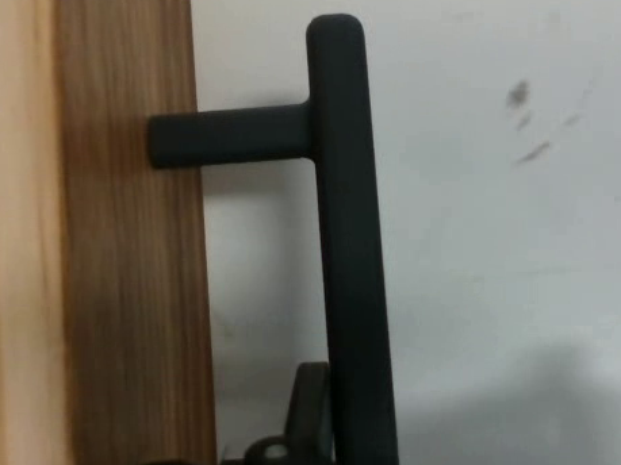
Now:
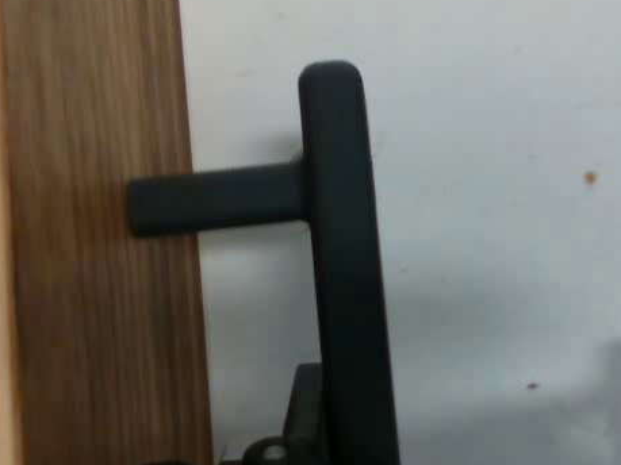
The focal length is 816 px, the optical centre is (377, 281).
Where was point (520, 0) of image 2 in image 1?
out of view
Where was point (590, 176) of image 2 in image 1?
out of view
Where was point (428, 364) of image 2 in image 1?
out of view
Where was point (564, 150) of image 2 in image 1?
out of view
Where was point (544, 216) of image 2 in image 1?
out of view
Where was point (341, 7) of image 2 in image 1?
out of view
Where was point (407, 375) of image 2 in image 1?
out of view
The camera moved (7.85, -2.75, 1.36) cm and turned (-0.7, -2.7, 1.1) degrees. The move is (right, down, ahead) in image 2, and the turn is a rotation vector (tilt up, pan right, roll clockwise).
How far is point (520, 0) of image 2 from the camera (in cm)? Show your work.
Same point in image 1: out of view, so can't triangulate
Depth ≈ 24.6 cm
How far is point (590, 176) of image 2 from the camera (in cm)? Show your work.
Same point in image 1: out of view, so can't triangulate
Depth ≈ 23.7 cm
